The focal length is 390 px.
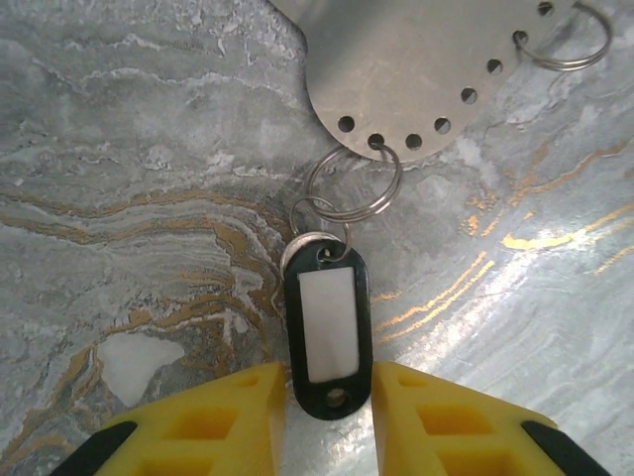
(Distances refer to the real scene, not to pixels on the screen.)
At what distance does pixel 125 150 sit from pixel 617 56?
0.13m

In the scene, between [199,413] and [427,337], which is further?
[427,337]

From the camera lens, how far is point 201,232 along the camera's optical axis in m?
0.10

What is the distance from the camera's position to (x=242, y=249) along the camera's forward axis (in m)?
0.10

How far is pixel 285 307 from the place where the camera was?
10.0 cm

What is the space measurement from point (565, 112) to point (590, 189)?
0.02m

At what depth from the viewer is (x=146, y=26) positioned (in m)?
0.09

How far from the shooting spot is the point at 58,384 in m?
0.10

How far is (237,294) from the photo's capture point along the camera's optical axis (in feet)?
0.34

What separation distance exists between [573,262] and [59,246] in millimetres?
138

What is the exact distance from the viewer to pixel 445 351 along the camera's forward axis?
0.11m

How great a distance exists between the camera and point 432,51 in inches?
3.97

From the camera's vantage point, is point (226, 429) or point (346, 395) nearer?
point (226, 429)

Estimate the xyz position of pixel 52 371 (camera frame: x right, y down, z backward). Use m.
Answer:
(-0.070, 0.034, -0.100)

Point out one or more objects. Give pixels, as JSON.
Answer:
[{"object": "keyring", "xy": [329, 337]}, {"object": "split ring", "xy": [354, 183]}]

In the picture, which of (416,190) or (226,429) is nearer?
(226,429)

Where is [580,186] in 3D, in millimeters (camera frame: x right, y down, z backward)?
(73, -15, -108)

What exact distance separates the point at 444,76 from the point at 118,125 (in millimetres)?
84
